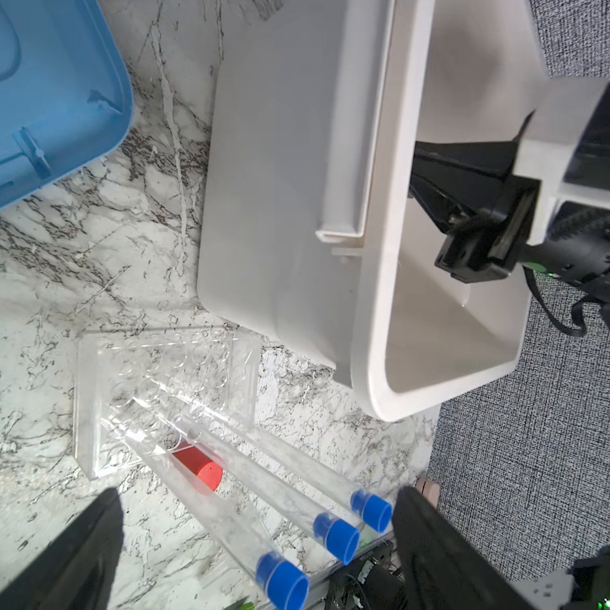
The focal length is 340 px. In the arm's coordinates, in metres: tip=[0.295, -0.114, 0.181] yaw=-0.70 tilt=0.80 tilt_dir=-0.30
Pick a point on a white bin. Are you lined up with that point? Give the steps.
White bin: pixel (282, 211)
Where the gripper would land, going straight down: (64, 361)
Gap right in the image ≈ 0.090 m
Gap up in the image ≈ 0.085 m
Image right, in the arm's axes = (cos(yaw), sin(yaw)) = (cos(-0.70), sin(-0.70)) = (0.765, -0.644)
Image up, in the arm's axes = (-sin(yaw), cos(yaw)) = (0.644, 0.765)
Move = gap right * image right + gap up * image up = 0.090 * (0.765, -0.644) + 0.085 * (0.644, 0.765) = (0.124, 0.007) m
New position = tip + move = (0.295, -0.114) + (0.124, 0.007) = (0.419, -0.107) m
Distance to move = sqrt(0.124^2 + 0.007^2) = 0.124 m
Lined up (within 0.02 m)? 0.124 >= 0.02, so no
